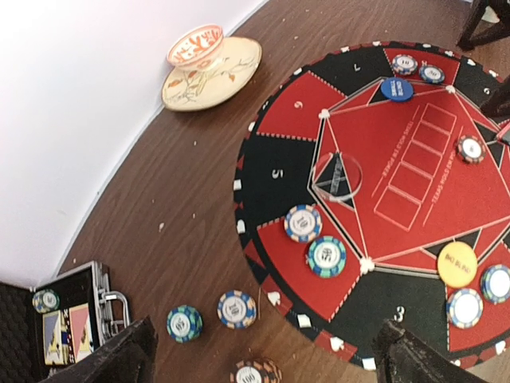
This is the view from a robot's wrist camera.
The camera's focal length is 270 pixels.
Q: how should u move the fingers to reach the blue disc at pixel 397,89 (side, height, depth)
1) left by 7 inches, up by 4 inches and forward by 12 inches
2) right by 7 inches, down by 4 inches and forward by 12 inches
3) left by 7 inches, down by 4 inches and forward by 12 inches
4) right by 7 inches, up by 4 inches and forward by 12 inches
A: 4) right by 7 inches, up by 4 inches and forward by 12 inches
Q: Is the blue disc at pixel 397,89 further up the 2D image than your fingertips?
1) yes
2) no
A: 1) yes
